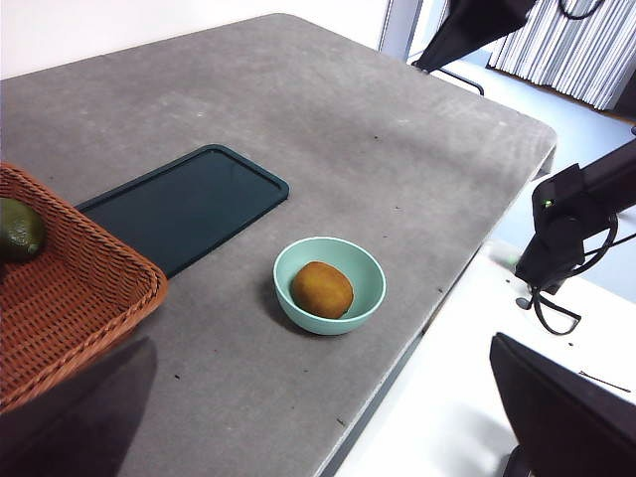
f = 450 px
Which is more near to the fingers, the green fruit near (23, 234) or the mint-teal bowl near (365, 273)? the mint-teal bowl
